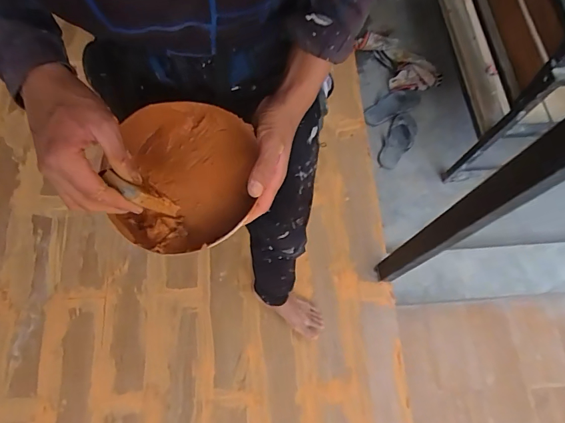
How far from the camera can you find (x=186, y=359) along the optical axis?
1.204 meters

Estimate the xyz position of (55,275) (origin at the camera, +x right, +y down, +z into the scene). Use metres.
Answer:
(-0.725, 0.206, 1.255)

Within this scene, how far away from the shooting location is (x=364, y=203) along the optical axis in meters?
1.431

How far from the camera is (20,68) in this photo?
0.344 metres

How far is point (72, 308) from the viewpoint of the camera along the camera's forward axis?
122.3cm

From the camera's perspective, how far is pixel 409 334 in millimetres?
1468

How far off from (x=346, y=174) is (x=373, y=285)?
0.396 meters

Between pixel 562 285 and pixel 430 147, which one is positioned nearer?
pixel 562 285

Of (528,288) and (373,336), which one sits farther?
(528,288)

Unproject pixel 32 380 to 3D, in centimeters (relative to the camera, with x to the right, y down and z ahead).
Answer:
(-72.3, 49.0, 113.3)

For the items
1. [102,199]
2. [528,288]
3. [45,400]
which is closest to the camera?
[102,199]

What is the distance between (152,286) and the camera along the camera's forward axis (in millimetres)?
1262

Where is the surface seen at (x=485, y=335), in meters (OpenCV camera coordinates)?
(0.700, 0.431, 1.467)

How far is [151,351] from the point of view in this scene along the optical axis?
1.205m

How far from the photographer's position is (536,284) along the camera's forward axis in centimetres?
144.2

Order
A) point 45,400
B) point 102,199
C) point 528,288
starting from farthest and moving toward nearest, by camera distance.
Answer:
point 528,288 → point 45,400 → point 102,199

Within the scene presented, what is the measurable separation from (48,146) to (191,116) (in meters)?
0.186

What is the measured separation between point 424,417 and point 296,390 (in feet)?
1.529

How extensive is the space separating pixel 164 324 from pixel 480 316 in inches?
42.64

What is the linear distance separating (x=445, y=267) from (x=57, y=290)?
4.168 ft

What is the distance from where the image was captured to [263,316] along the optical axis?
4.149ft

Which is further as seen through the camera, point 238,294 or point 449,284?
point 449,284

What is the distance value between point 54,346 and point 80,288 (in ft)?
0.602
